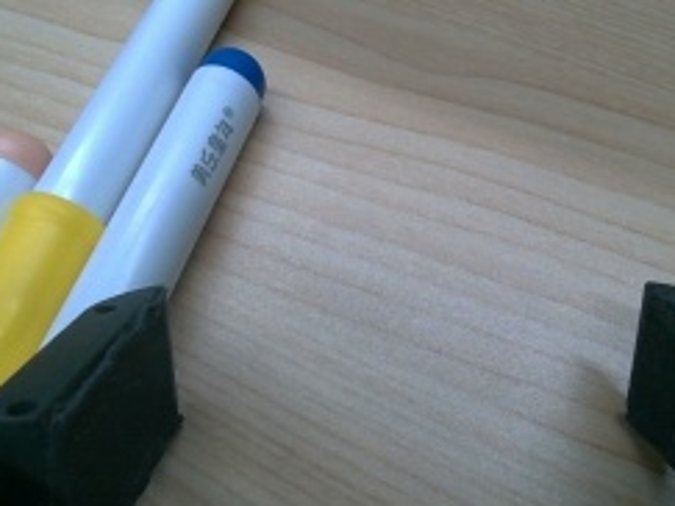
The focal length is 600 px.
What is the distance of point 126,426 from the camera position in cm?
7.4

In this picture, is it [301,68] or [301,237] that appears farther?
[301,68]

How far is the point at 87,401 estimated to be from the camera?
65 mm

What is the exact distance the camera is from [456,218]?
0.122m

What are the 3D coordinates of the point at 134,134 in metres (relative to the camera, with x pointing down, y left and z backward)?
(-0.021, 0.036, -0.108)

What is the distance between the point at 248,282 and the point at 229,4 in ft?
0.241

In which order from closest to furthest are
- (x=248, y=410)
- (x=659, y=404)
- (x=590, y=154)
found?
(x=659, y=404), (x=248, y=410), (x=590, y=154)

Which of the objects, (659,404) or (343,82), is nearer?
(659,404)

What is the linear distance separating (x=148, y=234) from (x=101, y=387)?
0.110 feet

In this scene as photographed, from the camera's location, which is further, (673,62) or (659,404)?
(673,62)

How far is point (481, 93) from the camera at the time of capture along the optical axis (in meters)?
0.139

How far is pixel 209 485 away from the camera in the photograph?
0.095 m

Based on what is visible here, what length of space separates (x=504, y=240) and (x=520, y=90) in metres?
0.042

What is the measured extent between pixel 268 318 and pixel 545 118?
77 mm

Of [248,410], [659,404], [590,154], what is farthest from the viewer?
[590,154]

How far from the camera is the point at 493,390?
0.103 m

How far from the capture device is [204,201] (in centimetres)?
11.2

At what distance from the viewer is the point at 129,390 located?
74mm

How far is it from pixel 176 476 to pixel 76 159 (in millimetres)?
55

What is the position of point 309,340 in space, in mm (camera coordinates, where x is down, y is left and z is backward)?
(16, 5, -108)

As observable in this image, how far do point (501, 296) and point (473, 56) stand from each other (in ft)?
0.211

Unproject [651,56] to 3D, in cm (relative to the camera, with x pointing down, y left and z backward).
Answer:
(-4.7, -7.6, -14.5)

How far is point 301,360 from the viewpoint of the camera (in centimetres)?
10.6
